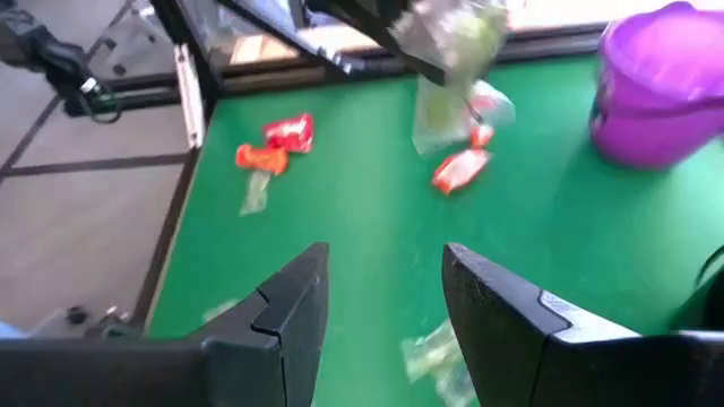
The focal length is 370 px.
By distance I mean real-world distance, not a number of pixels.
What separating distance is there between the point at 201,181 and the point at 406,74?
0.361 meters

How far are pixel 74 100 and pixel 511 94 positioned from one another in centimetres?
72.4

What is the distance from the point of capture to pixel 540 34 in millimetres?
607

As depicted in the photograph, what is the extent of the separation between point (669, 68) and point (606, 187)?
16.8cm

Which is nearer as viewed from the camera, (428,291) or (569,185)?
(428,291)

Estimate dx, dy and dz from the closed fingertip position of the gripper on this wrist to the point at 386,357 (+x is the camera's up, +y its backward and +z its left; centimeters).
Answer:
(-13.4, -24.8, -1.5)

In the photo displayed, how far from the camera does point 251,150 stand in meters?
0.523

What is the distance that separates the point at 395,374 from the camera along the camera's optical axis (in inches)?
13.69

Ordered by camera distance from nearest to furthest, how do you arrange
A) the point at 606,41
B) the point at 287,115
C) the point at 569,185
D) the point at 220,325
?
the point at 220,325, the point at 606,41, the point at 569,185, the point at 287,115

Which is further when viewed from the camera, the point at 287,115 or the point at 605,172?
the point at 287,115

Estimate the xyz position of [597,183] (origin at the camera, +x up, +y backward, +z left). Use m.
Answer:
(0.021, -0.443, -0.288)

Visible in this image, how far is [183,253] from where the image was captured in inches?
18.01

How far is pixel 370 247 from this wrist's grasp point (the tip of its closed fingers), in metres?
0.323

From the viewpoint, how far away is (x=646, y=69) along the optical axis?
18.11 inches

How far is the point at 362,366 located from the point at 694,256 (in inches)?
14.17

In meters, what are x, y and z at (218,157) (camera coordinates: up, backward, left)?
(0.064, -0.549, 0.211)

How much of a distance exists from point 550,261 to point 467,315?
357 millimetres

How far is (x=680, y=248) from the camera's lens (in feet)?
1.261

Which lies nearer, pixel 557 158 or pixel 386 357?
pixel 386 357

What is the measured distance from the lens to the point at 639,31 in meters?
0.435

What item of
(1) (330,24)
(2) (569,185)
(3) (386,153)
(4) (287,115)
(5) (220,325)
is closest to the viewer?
(5) (220,325)

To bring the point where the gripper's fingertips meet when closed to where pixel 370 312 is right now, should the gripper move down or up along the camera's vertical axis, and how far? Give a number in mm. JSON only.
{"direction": "down", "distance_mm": 99}

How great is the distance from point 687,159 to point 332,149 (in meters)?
0.450

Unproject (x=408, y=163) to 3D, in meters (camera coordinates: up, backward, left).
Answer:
(0.050, -0.498, -0.065)

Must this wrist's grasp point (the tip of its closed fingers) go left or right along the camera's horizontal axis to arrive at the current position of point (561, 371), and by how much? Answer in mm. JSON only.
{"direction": "right", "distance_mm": 20}

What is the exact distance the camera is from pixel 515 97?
54.6 cm

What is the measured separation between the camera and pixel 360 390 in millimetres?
344
